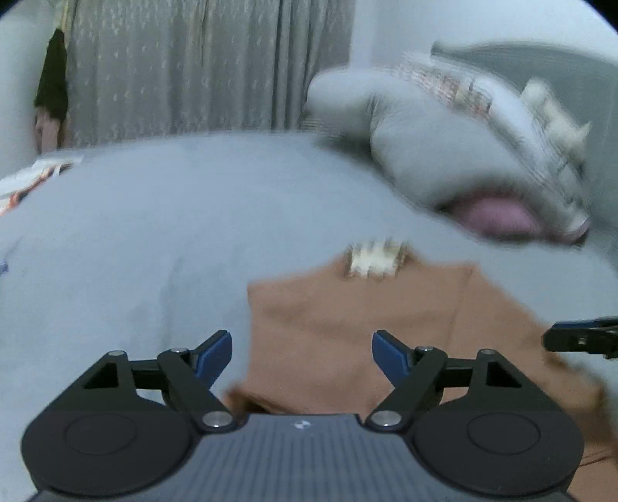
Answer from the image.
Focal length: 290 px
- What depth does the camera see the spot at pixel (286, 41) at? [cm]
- Estimated at 164.6 centimetres.
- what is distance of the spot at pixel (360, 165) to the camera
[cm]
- The camera is 80.1 centimetres from the spot at pixel (360, 165).
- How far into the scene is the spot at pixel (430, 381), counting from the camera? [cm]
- 7.5 centimetres, roughly.
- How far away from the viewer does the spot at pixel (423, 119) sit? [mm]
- Its depth is about 519 millimetres.
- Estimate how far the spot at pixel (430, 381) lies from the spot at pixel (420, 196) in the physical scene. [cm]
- About 53.4 centimetres, straight-line.
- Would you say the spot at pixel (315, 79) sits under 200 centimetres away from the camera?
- yep
